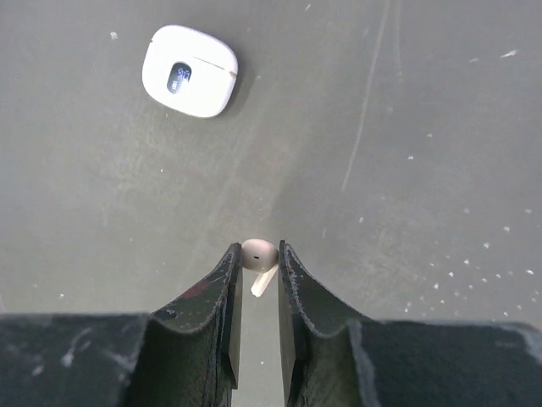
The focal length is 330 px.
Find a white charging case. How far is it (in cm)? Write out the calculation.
Position in the image: (189, 67)
Edge pixels: (145, 55), (233, 88)
Apparent size = √((233 - 145)² + (88 - 55)²) = 94 px
Actual size ≈ 5.3 cm
Distance = focal length × actual size / apparent size = 330 × 5.3 / 94 = 18.6 cm
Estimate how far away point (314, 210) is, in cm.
21.1
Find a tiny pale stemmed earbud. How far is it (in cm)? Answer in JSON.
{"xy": [260, 253], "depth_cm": 15.0}
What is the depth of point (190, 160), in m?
0.216
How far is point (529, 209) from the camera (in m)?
0.197
